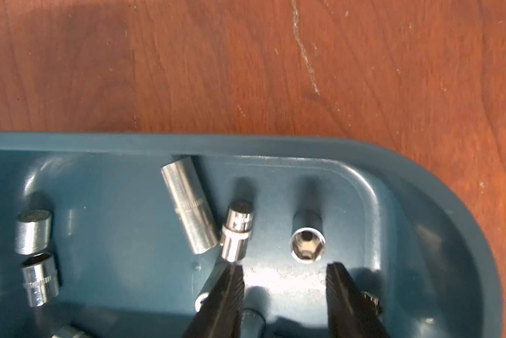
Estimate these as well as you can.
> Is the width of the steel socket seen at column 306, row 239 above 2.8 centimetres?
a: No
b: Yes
a
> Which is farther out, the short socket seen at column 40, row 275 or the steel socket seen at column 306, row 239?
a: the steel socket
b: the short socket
b
